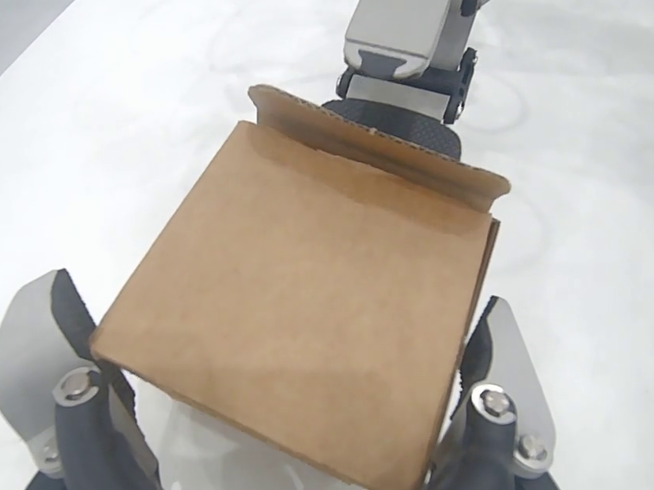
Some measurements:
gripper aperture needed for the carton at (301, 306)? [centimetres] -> 8.4
